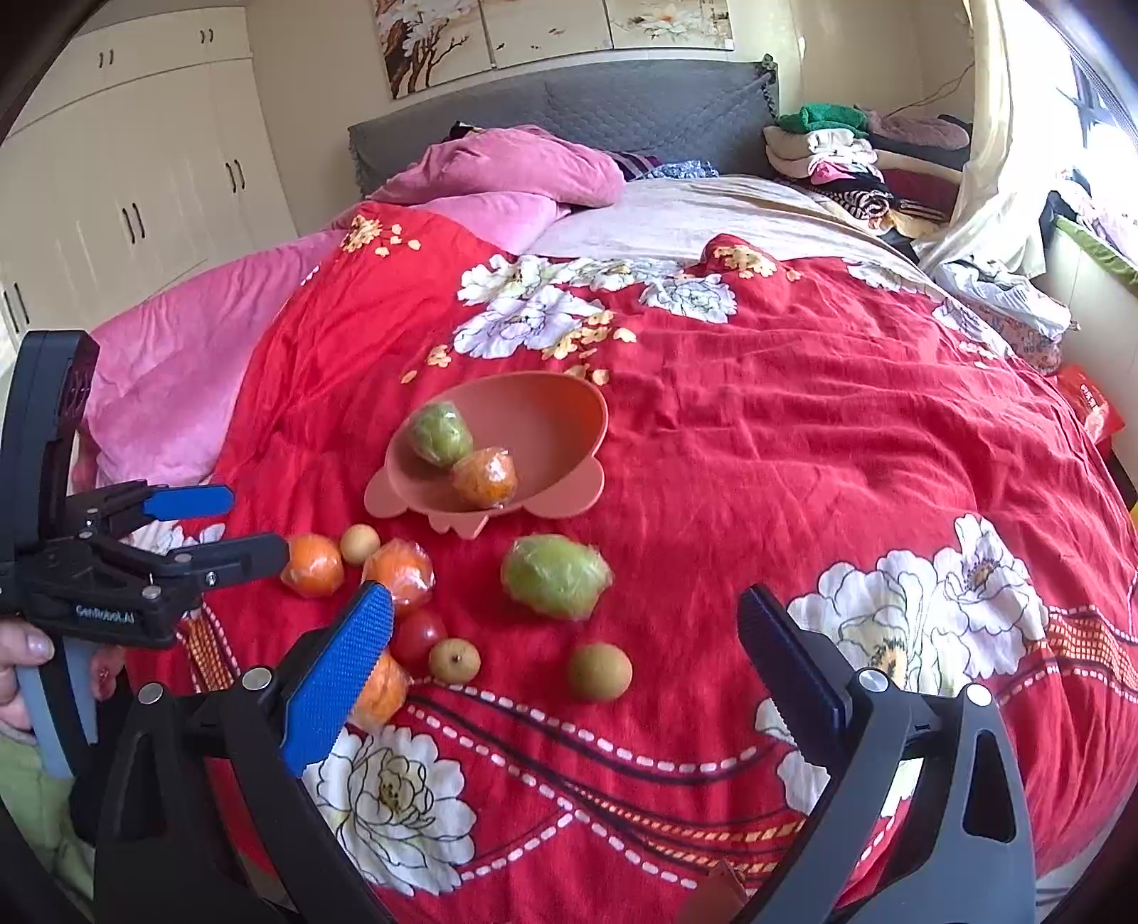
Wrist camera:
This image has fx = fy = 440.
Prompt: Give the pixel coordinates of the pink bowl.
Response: (555, 420)

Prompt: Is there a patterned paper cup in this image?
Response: No.

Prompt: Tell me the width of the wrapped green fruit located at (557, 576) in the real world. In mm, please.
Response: ~46 mm.

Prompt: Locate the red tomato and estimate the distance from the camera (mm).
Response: (418, 635), 195 mm

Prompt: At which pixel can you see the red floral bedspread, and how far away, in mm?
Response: (783, 441), 252 mm

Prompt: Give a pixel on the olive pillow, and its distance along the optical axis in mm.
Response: There isn't an olive pillow in this view.

